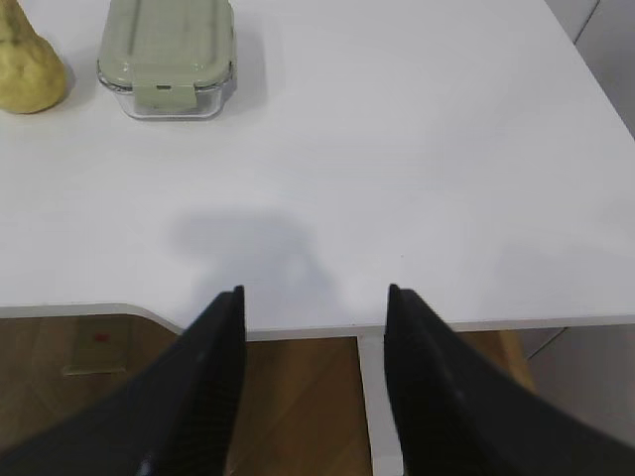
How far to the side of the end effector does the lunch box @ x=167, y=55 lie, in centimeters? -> 11.1cm to the left.
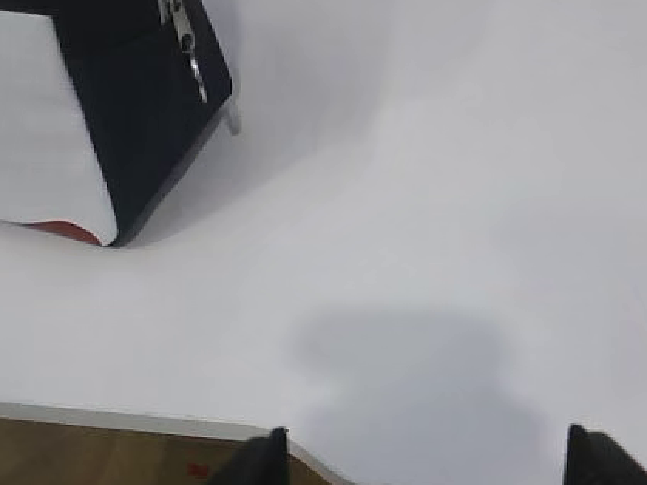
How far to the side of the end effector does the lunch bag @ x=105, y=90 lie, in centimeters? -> 13.8cm to the left.
